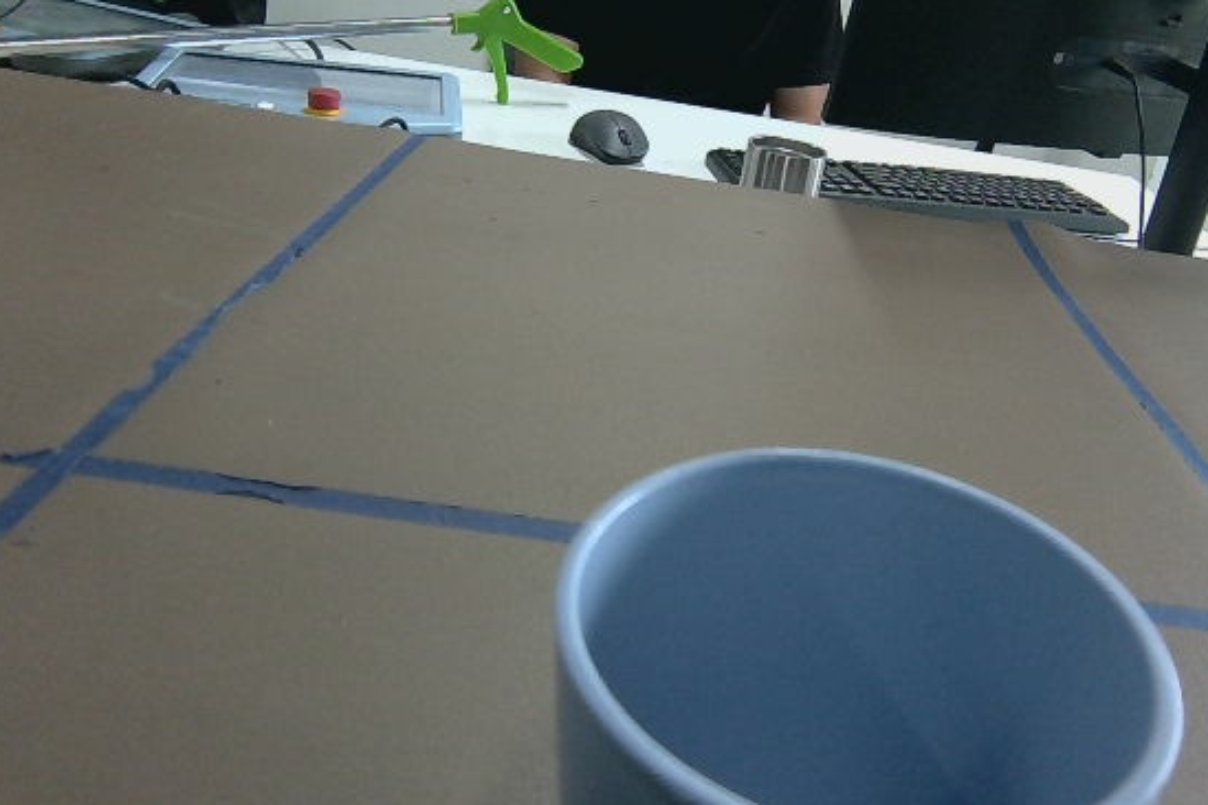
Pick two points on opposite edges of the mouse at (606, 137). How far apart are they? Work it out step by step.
Physical size ≈ 8.3 cm
Edge pixels: (570, 137), (645, 137)
Apparent size = 645 - 570 = 75 px
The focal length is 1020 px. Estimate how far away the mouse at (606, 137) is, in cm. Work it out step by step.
Depth = focal length · physical size / apparent size = 1020 · 8.3 / 75 = 112.9 cm
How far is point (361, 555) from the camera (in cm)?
28.6
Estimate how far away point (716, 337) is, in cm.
45.8
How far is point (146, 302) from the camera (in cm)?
40.3
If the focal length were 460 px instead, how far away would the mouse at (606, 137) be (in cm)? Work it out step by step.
Depth = focal length · physical size / apparent size = 460 · 8.3 / 75 = 50.9 cm
